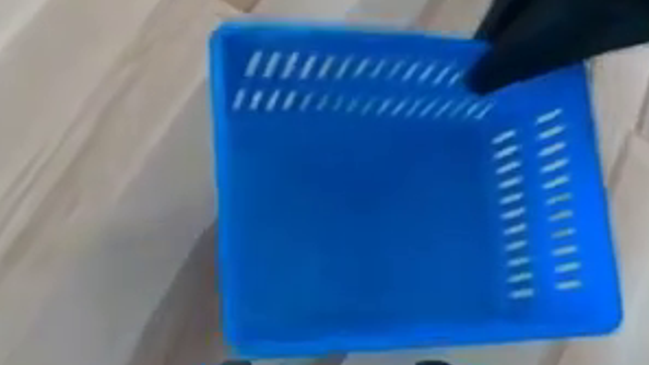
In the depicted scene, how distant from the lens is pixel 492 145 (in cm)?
35.9

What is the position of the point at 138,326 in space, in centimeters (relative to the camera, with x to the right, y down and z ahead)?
(-8.7, 6.7, 32.0)

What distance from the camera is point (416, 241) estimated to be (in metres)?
0.351

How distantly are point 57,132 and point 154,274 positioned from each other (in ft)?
0.283

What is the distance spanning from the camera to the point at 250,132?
336 millimetres

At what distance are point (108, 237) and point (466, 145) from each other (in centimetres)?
18.3

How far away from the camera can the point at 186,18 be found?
396 mm

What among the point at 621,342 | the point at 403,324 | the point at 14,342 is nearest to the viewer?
the point at 14,342

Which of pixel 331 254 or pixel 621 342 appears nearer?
pixel 331 254

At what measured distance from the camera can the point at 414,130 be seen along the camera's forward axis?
0.355m

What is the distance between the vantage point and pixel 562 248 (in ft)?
1.016

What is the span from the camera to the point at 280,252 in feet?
1.098

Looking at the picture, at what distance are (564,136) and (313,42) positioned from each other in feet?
0.387

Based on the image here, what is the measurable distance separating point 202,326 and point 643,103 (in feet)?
1.023

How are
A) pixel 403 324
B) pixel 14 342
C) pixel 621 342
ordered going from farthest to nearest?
pixel 621 342
pixel 403 324
pixel 14 342

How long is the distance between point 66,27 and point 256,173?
0.133 meters

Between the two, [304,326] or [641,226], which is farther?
[641,226]

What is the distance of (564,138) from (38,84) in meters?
0.252

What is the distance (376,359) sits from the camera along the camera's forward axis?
1.129 feet

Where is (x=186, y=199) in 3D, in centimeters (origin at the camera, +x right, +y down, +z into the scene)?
(-6.9, 0.9, 35.3)

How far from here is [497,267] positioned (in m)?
0.351

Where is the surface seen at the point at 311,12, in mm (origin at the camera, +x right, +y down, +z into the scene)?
(-8, -96, 422)

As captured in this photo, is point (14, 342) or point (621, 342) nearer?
point (14, 342)
